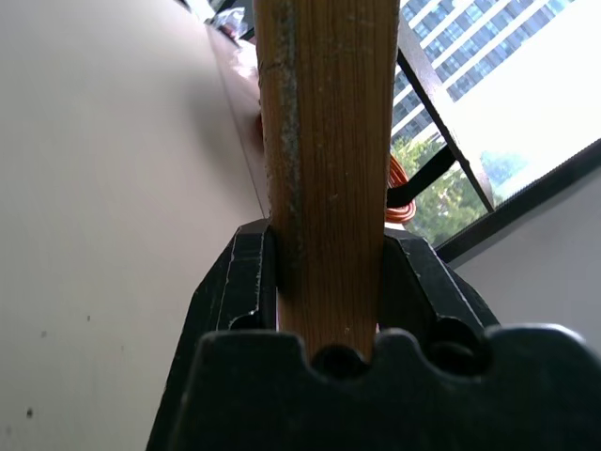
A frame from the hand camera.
Point (290, 261) is at a depth of 9.1 centimeters.
Point (486, 349) and point (306, 300) are 4.5 centimeters apart.
From the lens, point (377, 118) is about 8.4 centimeters away.
Ranking point (306, 300) and point (13, 358) by depth, the farther comes out as point (13, 358).
In terms of distance to the camera, between point (486, 349) and point (90, 163) the larger belongs to point (90, 163).
